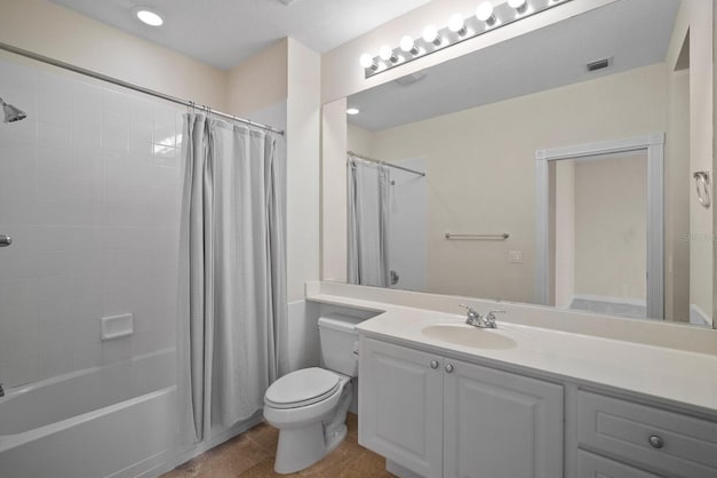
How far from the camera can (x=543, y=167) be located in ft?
4.96

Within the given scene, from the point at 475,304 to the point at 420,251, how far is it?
467mm

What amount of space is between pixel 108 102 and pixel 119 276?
3.72 feet

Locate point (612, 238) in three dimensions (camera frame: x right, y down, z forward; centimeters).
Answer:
(111, 0, 134)

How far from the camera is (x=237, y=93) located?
253cm

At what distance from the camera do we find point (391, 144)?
203cm

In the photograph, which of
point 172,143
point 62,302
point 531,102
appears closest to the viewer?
point 531,102

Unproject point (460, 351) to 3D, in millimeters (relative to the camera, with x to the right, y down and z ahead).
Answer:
(403, 445, 1214)

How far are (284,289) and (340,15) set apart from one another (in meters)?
1.78

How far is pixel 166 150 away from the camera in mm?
2254

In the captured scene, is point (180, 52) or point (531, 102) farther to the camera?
point (180, 52)

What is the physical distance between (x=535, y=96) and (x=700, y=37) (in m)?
0.55

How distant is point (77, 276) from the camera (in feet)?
6.12

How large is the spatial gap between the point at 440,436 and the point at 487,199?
1173 millimetres

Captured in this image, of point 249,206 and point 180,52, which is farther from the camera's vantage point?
point 180,52

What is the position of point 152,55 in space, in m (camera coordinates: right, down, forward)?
(-1.48, -1.32, 2.19)

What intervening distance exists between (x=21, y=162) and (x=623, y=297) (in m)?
3.08

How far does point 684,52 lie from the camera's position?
1.18 m

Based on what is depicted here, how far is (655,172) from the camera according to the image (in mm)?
1253

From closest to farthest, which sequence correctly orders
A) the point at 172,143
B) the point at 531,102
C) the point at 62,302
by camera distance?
1. the point at 531,102
2. the point at 62,302
3. the point at 172,143

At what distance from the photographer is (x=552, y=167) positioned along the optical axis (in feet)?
4.90

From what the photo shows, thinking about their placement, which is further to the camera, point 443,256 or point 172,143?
point 172,143

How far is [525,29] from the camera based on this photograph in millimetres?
1511
